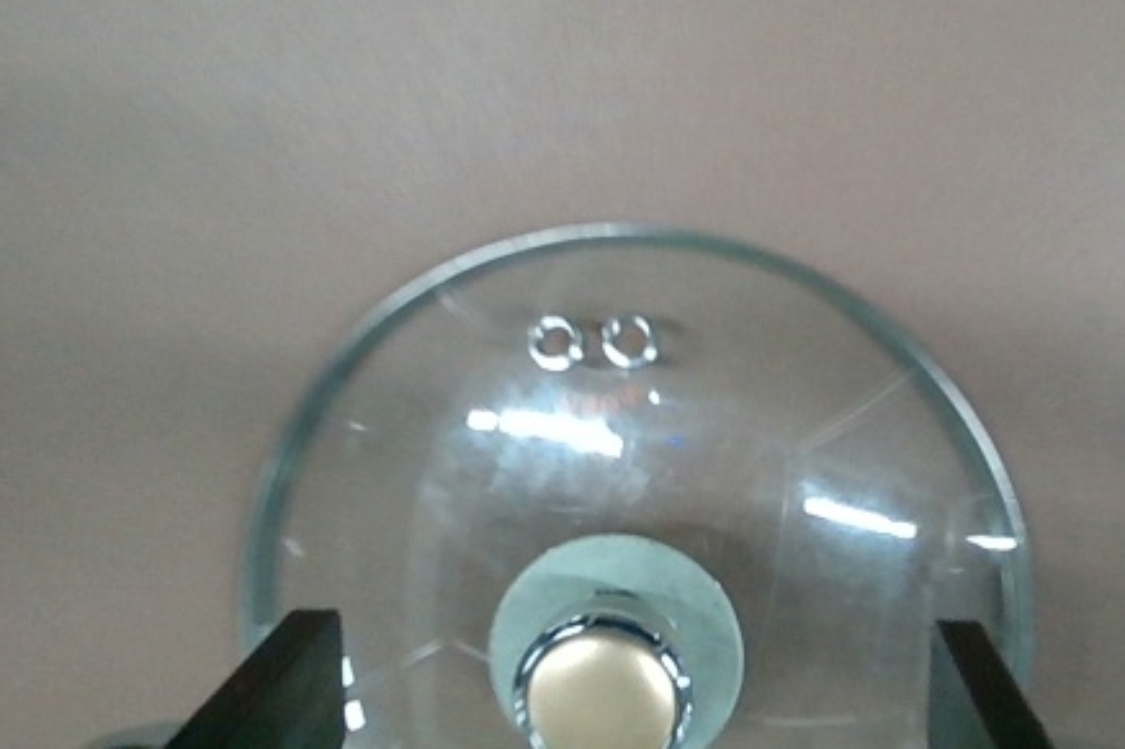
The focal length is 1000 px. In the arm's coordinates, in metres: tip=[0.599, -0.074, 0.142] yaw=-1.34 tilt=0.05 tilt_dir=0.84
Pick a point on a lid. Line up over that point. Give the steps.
Lid: pixel (637, 505)
Spot straight below the gripper: (681, 478)
Error right in the image ~ -0.014 m
Error up in the image ~ -0.008 m
Image right, in the arm's axes = (cos(yaw), sin(yaw)) = (cos(-1.34), sin(-1.34)) = (0.229, -0.973)
Image up, in the arm's axes = (-sin(yaw), cos(yaw)) = (0.973, 0.229)
Move = error right * image right + error up * image up = -0.014 * (0.229, -0.973) + (-0.008) * (0.973, 0.229) = (-0.011, 0.012) m
Target = tip + move = (0.599, -0.074) + (-0.011, 0.012) = (0.588, -0.062) m
Length of the move = sqrt((-0.011)**2 + 0.012**2) = 0.016 m
Lined up before the move (within 0.02 m)? 0.016 < 0.02, so yes
